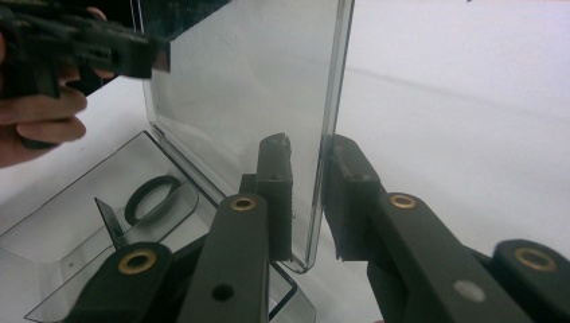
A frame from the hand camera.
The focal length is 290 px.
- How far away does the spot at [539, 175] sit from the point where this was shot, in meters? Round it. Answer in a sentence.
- From the lens, the spot at [539, 175] is about 0.15 meters away.
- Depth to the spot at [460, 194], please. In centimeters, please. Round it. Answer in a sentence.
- Seen from the camera, the spot at [460, 194] lies at a depth of 16 centimeters.
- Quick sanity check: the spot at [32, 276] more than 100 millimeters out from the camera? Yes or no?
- Yes.
